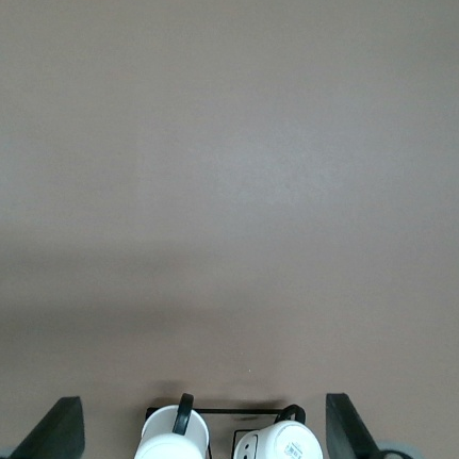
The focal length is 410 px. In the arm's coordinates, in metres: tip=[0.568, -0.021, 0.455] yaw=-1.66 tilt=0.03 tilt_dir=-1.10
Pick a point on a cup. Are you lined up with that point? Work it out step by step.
Cup: at (169, 458)
Where the gripper would land: (213, 262)
Gap right in the image: about -0.053 m
Gap up in the image: about -0.206 m
Image right, in the arm's axes = (cos(yaw), sin(yaw)) = (cos(-1.66), sin(-1.66)) = (-0.089, -0.996)
Image up, in the arm's axes = (-sin(yaw), cos(yaw)) = (0.996, -0.089)
Move = gap right * image right + gap up * image up = -0.053 * (-0.089, -0.996) + (-0.206) * (0.996, -0.089) = (-0.200, 0.071) m
New position = tip + move = (0.568, -0.021) + (-0.200, 0.071) = (0.368, 0.050) m
Distance to move = sqrt((-0.200)^2 + 0.071^2) = 0.212 m
Lined up (within 0.02 m)? 0.212 >= 0.02, so no
